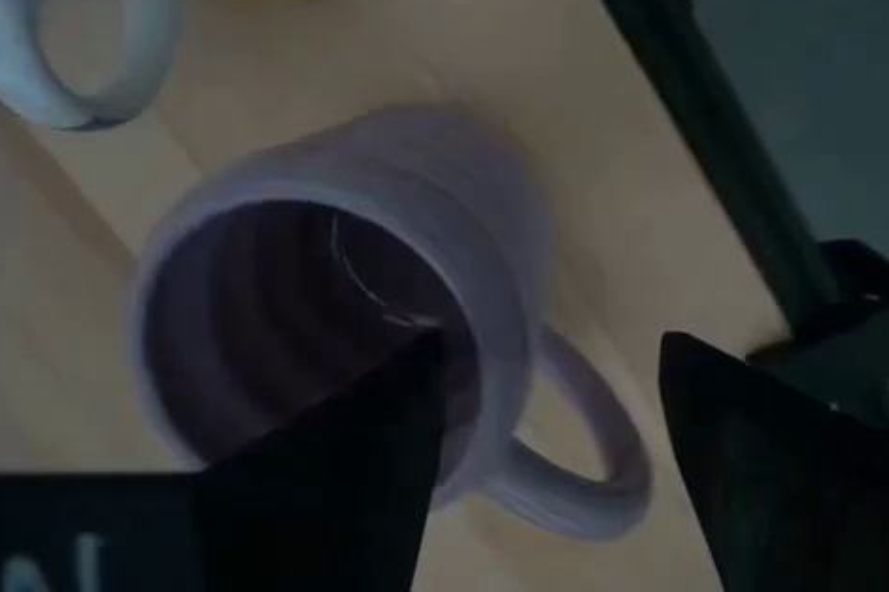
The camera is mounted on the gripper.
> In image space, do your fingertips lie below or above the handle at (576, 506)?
The fingertips appear above the handle at (576, 506) in the photo.
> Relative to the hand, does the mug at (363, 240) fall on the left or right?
Going by the photo, left.
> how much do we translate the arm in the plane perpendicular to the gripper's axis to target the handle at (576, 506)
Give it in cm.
0.5 centimetres to the right and 4.6 centimetres down, then it's aligned.
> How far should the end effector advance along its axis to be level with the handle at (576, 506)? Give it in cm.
1.6 centimetres or so.
